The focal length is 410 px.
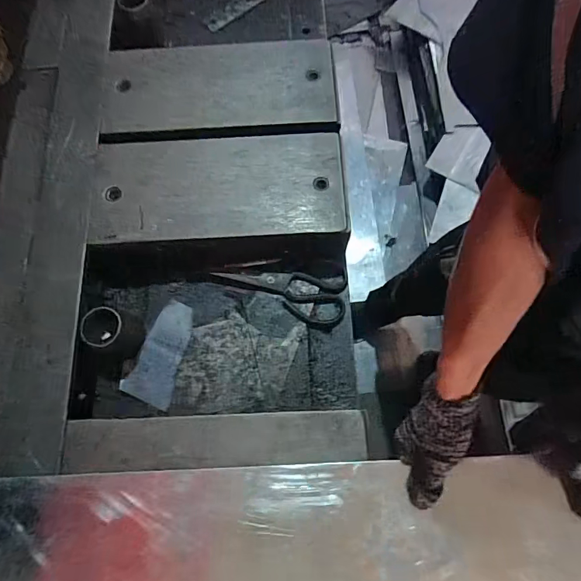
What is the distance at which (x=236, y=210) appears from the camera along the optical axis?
58.5cm

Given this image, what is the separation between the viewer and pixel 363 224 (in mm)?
1433

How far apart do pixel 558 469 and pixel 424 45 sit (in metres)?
1.546

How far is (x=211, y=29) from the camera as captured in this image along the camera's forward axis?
31.90 inches

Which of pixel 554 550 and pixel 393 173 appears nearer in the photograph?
pixel 554 550

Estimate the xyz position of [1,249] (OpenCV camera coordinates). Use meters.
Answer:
(-0.400, -0.057, 0.571)

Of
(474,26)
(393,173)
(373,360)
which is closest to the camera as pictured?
(474,26)

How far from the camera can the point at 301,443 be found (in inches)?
19.50

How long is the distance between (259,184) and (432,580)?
533 millimetres

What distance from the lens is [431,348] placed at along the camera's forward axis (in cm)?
131.5

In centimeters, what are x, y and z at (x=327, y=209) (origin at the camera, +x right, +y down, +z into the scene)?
(5.3, -11.5, 58.5)

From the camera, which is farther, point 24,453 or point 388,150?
point 388,150

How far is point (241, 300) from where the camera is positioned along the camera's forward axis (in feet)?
2.073

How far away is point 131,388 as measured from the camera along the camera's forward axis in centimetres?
59.3

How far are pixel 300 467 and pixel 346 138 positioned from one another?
131.9 cm

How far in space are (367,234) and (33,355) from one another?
3.643ft

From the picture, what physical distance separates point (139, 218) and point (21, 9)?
514mm

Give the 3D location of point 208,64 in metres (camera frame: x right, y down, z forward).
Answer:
(-0.130, -0.359, 0.656)

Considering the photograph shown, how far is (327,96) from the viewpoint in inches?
25.05

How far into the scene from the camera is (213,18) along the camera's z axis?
0.799 meters

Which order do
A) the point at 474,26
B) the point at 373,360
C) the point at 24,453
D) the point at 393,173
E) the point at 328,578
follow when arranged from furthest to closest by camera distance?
the point at 393,173 > the point at 373,360 > the point at 24,453 > the point at 328,578 > the point at 474,26

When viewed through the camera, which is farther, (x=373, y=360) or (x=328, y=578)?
(x=373, y=360)

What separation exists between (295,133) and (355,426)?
0.425m
